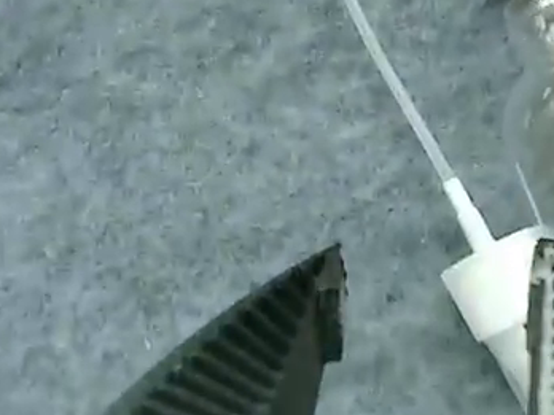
estimated depth of point (241, 70) (cm): 19.1
point (483, 194) distance from viewpoint (cm): 16.7
point (389, 166) distance from viewpoint (cm): 17.5
depth order point (443, 38) vs point (487, 293) - farther: point (443, 38)
camera range to point (75, 372) (cm): 19.3
estimated depth of point (319, 290) (cm): 12.2
Distance (point (389, 166), point (483, 194)) (cm): 2.4
